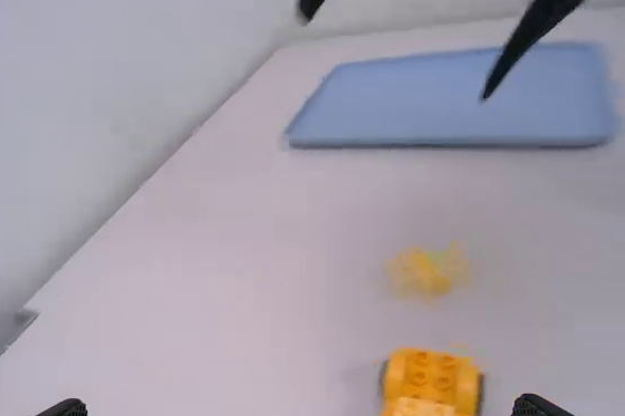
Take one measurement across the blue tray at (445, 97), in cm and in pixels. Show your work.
True size ≈ 39.4 cm
Opposite edges: (310, 95), (613, 94)
Size in pixels = √((613 - 310)² + (95 - 94)²) = 303 px
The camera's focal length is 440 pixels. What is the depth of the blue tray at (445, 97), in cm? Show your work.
Depth = focal length · true size / size in pixels = 440 · 39.4 / 303 = 57.2 cm
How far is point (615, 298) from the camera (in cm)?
31.4
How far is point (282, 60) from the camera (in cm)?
85.3
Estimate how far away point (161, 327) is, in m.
0.390
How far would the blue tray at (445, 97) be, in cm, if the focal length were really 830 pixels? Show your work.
Depth = focal length · true size / size in pixels = 830 · 39.4 / 303 = 107.9 cm
